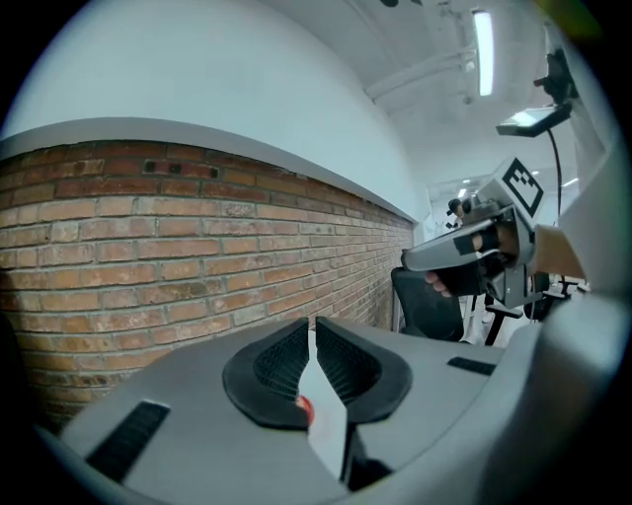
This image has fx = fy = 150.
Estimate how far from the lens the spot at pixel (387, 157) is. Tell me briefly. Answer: It's about 121.0 centimeters away.
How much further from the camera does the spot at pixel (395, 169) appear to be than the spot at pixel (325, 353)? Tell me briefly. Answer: The spot at pixel (395, 169) sits 128.2 centimeters further back.
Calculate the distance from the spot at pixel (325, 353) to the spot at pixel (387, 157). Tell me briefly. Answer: I get 162.6 centimeters.
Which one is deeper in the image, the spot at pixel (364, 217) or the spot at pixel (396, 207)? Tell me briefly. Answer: The spot at pixel (396, 207) is deeper.
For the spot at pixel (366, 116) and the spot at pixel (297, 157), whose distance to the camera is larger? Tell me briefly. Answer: I'd go with the spot at pixel (366, 116).
